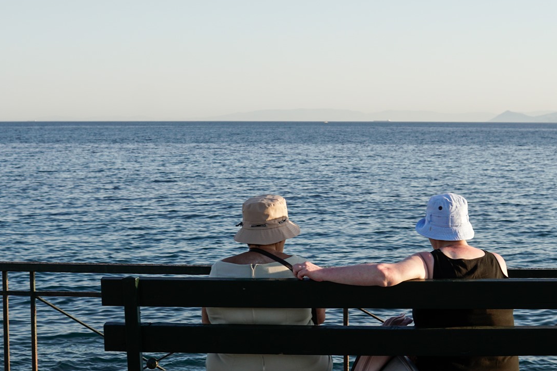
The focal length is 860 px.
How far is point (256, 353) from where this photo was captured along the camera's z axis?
3660mm

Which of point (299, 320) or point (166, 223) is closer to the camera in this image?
point (299, 320)

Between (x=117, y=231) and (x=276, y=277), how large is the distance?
2868cm

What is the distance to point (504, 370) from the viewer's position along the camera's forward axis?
12.4 feet

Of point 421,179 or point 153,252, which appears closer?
point 153,252

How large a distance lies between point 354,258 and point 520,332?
22.0m

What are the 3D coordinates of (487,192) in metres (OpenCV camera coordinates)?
(11.51, 0.40, 47.18)

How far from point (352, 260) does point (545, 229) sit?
10.1 m

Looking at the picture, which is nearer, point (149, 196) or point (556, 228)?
point (556, 228)

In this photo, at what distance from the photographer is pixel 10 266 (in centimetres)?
454

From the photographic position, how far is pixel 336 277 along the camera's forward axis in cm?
350

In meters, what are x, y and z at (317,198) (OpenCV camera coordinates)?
(1.94, 0.67, 42.76)

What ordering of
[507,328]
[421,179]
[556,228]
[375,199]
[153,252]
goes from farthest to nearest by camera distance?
[421,179]
[375,199]
[556,228]
[153,252]
[507,328]

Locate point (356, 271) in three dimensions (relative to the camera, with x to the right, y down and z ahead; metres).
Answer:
(0.32, 0.35, 3.47)

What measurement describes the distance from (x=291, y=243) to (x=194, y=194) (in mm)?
19854

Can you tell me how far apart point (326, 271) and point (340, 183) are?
161ft

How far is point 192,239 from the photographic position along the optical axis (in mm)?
29597

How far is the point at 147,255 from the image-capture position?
86.7 feet

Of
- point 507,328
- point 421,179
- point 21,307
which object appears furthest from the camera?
point 421,179

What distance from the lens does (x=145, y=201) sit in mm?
42544

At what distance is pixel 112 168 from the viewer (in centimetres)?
6777

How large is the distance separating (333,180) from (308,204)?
15795 millimetres

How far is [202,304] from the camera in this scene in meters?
3.59
